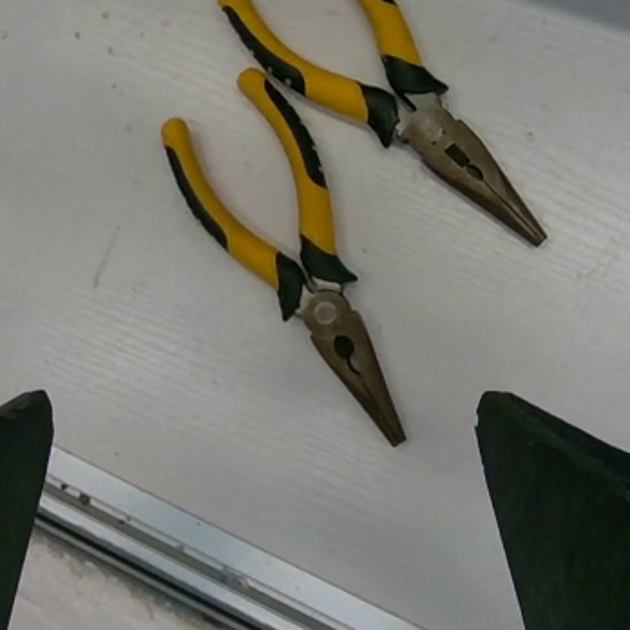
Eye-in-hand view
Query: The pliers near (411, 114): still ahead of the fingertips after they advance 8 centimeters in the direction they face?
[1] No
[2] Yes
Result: [2]
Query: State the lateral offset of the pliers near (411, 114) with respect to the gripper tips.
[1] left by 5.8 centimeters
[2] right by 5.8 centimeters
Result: [2]
